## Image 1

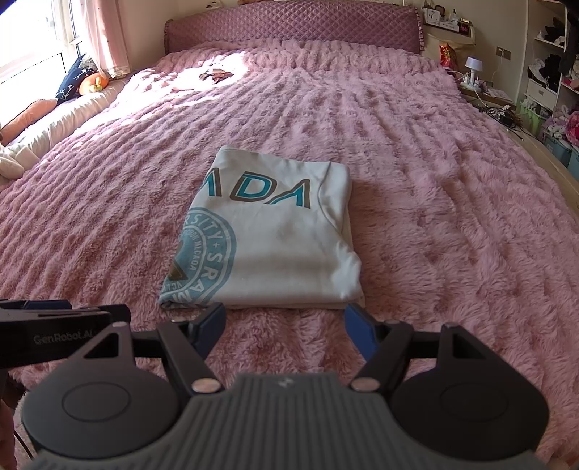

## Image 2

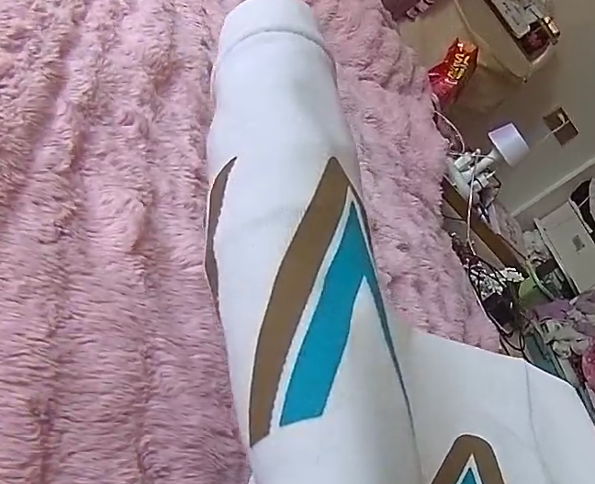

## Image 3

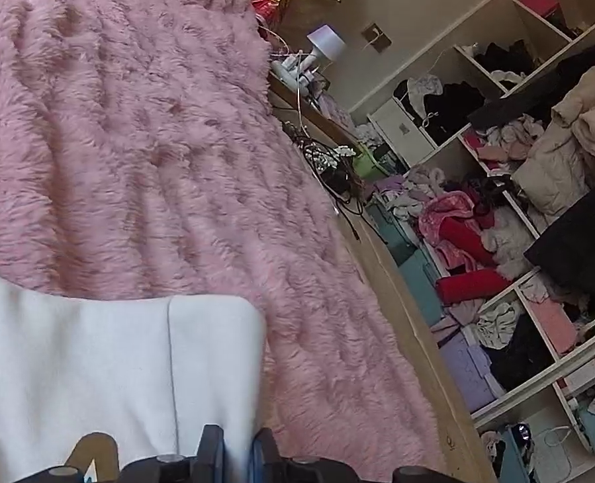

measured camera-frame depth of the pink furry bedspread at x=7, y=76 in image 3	14.5 inches
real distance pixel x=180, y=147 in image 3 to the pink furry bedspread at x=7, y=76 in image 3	8.8 inches
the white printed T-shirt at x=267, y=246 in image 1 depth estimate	13.4 inches
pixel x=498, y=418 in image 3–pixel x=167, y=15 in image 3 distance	72.5 inches
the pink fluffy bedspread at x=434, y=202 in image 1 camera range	15.9 inches
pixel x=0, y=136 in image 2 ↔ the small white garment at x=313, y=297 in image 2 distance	13.9 inches
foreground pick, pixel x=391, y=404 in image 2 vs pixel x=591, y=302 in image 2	pixel x=391, y=404 in image 2
